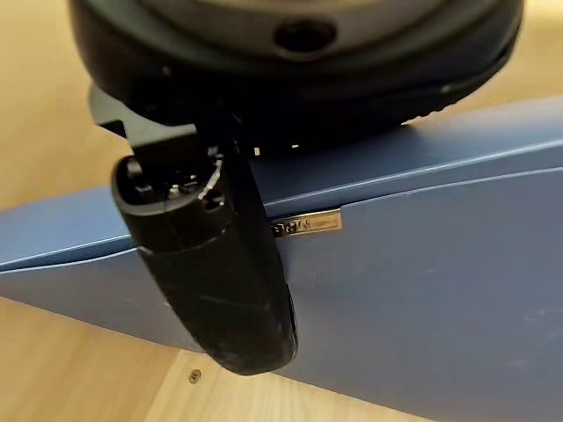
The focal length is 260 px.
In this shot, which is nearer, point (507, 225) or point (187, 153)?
point (187, 153)

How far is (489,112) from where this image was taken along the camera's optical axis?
0.093 metres

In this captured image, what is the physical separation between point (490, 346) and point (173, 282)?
169 millimetres

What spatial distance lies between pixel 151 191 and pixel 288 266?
0.058m

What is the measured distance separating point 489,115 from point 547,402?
200mm

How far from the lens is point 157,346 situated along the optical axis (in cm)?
18.9

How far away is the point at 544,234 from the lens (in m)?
0.095

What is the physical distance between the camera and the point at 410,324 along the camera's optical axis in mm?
135

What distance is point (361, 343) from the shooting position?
145 mm

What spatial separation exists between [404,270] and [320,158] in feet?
0.198

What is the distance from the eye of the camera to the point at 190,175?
0.200ft

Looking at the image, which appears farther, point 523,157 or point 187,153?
point 523,157

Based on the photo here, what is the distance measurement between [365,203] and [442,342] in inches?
4.43

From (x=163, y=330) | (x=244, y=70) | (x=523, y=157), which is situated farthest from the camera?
(x=163, y=330)

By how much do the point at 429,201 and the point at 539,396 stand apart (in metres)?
0.184

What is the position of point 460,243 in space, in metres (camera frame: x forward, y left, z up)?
(0.098, -0.067, -0.009)

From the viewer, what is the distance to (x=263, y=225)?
0.073 metres

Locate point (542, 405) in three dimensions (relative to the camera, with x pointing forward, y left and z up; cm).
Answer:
(16.9, -17.5, -12.4)

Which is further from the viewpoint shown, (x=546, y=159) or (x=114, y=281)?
(x=114, y=281)

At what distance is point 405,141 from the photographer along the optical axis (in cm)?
8.5

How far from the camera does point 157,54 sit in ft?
0.152

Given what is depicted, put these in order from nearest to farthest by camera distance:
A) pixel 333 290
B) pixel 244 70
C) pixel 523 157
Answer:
pixel 244 70 < pixel 523 157 < pixel 333 290

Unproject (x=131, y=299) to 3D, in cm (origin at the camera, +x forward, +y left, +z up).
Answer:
(12.9, 7.2, -3.8)
